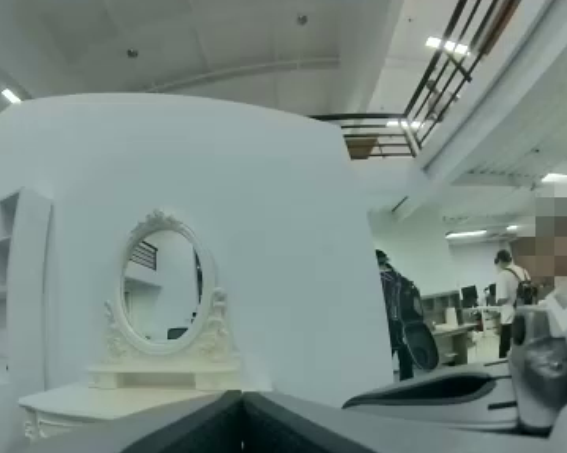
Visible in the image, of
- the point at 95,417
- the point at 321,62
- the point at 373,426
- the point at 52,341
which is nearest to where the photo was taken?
the point at 373,426

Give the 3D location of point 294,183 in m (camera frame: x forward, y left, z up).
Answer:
(1.270, -0.059, 0.222)

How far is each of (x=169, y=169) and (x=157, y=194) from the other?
6.72 inches

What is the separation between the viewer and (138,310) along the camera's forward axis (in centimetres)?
98.0

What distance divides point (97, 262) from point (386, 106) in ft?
15.90

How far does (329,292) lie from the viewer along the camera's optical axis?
3.464 feet

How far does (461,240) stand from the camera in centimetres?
485.9

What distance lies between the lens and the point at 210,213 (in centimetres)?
118.3

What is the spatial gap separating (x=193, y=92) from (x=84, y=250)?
475.8 cm

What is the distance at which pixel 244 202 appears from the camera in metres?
1.21

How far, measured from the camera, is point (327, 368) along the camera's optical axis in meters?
0.92

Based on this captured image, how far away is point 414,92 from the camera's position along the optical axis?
3.60m

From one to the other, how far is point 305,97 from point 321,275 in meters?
4.63

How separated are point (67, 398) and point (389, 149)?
4.52 m

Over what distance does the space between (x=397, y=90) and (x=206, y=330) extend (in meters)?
4.80

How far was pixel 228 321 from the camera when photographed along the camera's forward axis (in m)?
0.98

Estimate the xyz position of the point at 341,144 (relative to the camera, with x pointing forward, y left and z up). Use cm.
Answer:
(140.6, -34.0, 47.9)

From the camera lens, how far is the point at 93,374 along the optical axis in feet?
2.33

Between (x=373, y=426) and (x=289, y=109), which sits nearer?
(x=373, y=426)

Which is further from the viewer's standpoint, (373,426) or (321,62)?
(321,62)

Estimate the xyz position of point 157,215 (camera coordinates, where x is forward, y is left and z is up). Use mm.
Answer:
(1107, 628, 75)

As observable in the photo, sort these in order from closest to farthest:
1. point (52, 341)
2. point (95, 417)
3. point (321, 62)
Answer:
1. point (95, 417)
2. point (52, 341)
3. point (321, 62)

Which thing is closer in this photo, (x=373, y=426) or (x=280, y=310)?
(x=373, y=426)
